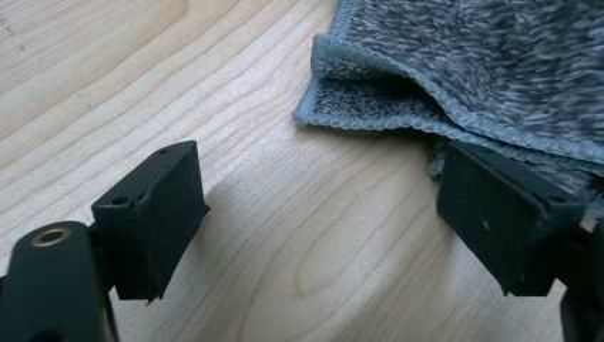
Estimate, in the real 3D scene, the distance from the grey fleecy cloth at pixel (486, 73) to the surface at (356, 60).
Just about 5.2 centimeters.

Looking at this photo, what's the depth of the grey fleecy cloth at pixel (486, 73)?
That's 11.4 centimeters.

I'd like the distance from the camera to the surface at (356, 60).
Close to 10.2 centimeters.

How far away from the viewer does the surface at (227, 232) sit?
I'd estimate 11.1 centimeters.

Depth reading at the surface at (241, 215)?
Around 11.3 centimeters.

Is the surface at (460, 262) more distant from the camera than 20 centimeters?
no

